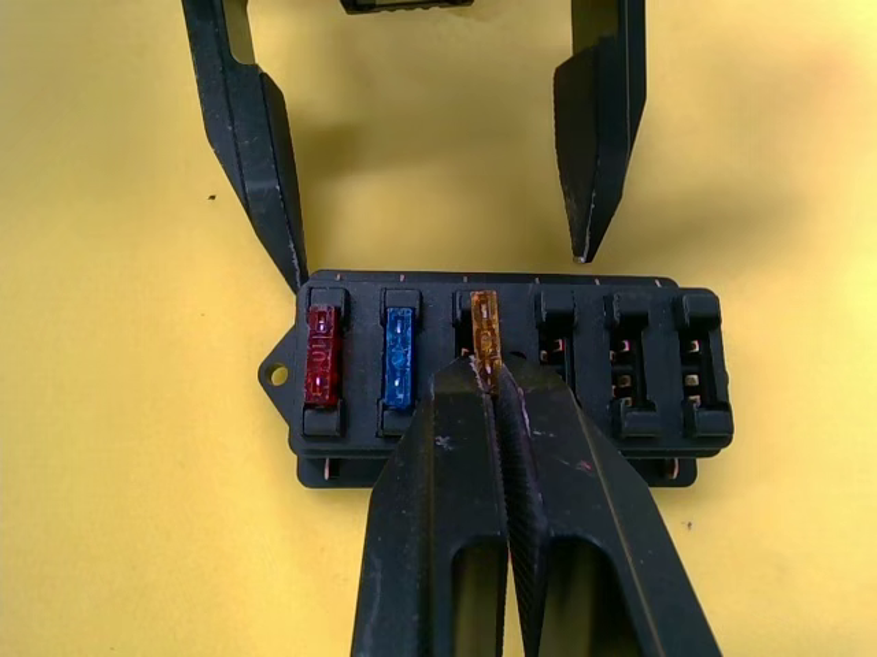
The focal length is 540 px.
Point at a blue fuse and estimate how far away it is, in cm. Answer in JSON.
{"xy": [400, 318], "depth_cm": 11.3}
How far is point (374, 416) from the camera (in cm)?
11.2
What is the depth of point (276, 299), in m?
0.136
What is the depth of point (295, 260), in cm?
12.5
